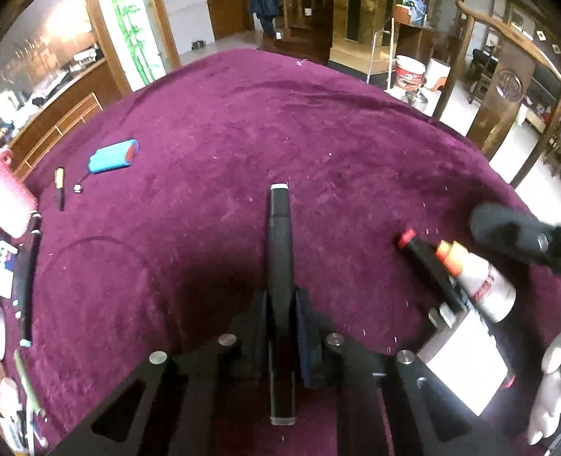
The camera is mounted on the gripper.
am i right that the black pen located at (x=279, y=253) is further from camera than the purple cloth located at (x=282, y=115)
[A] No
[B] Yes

A

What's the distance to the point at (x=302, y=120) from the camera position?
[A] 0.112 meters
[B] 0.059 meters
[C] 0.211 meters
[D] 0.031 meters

C

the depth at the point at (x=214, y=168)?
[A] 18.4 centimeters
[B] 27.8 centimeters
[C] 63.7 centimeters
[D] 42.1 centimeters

A

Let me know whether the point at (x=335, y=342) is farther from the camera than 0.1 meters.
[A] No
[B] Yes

A

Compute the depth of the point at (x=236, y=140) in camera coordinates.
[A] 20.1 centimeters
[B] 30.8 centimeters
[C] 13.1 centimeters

A

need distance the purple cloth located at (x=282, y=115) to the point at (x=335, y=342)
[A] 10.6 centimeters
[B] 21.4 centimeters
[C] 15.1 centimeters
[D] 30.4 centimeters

B

